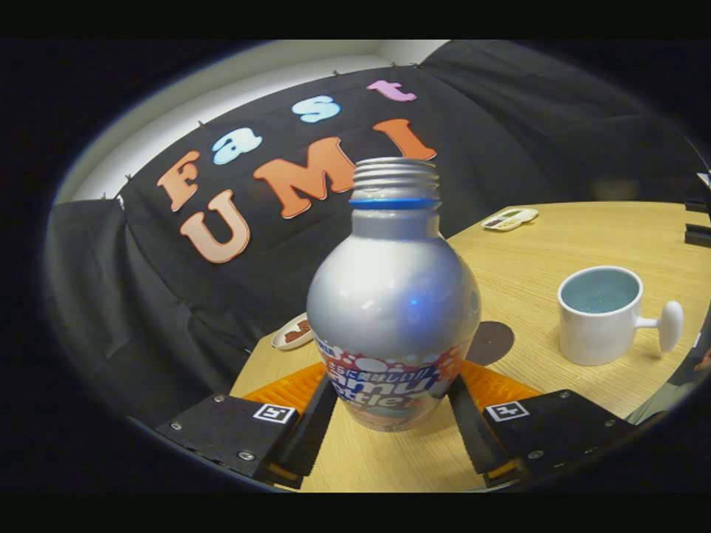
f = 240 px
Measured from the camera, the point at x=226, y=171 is 64.5 cm away.
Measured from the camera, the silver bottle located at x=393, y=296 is 7.3 cm away.
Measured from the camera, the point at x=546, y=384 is 13.3 cm away.
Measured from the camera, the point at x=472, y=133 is 61.1 cm away.
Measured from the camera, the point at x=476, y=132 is 60.8 cm away.
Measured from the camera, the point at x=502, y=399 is 7.6 cm away.
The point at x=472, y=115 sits 58.8 cm from the camera.
